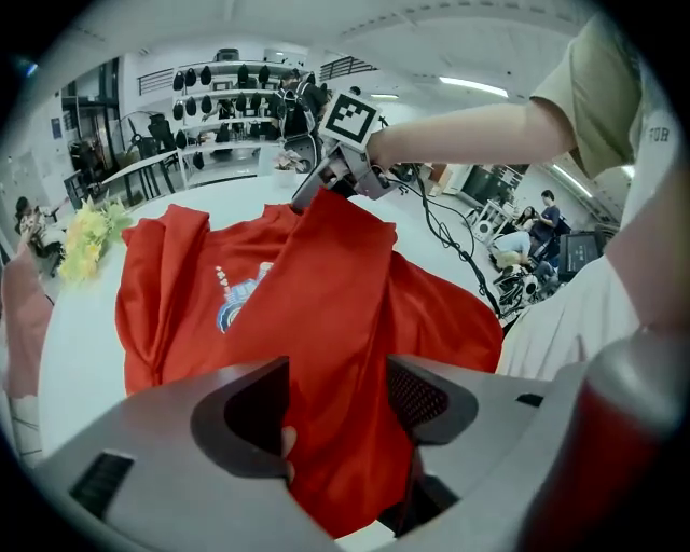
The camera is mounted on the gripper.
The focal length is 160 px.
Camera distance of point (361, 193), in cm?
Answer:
~25.3 cm.
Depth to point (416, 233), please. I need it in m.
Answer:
~0.342 m.
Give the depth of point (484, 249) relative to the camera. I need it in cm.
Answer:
~238.2 cm.
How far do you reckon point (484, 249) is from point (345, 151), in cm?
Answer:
~342.5 cm.
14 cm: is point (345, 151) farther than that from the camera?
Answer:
Yes.
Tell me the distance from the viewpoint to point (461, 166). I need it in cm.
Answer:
~401.8 cm.
